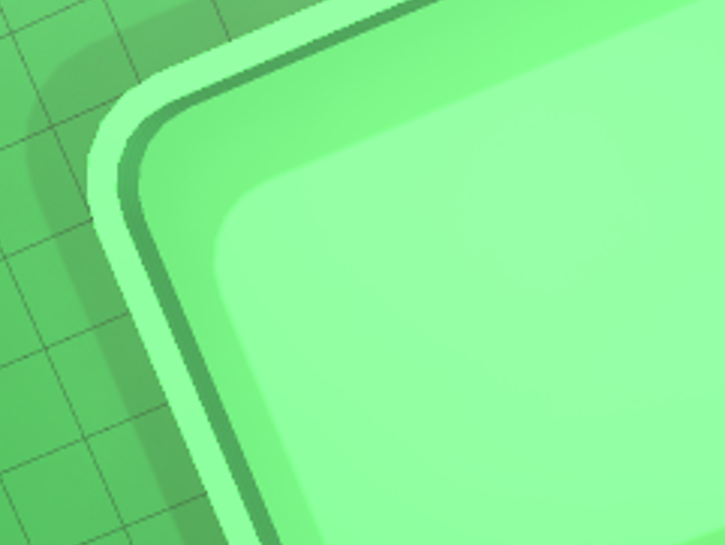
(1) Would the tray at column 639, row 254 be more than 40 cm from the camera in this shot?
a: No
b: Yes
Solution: a
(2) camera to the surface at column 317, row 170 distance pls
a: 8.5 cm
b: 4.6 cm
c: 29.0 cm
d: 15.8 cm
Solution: c
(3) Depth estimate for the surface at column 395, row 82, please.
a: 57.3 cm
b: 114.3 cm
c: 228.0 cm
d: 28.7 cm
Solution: d
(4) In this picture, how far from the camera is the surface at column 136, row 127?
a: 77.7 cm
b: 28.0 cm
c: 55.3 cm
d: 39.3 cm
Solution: b
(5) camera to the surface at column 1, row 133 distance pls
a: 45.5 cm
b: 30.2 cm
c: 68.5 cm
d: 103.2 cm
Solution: b
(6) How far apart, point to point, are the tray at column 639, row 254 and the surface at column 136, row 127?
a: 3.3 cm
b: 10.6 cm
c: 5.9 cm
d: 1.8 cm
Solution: b
